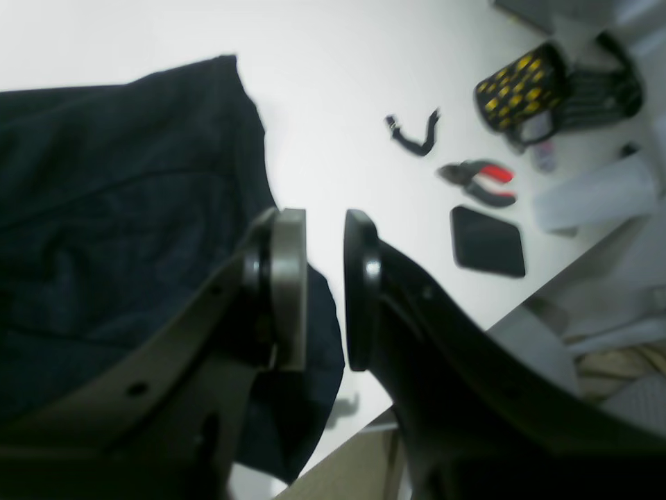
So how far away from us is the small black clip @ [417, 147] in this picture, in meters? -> 0.46 m.
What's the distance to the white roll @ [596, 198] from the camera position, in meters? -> Estimated at 0.55 m.
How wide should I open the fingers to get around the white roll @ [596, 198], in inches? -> Probably around 3 in.
